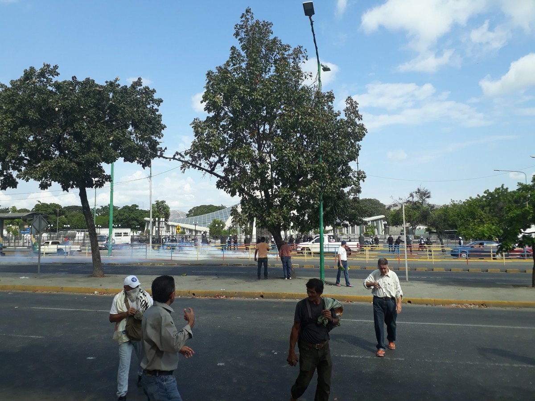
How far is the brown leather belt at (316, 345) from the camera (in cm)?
430.5
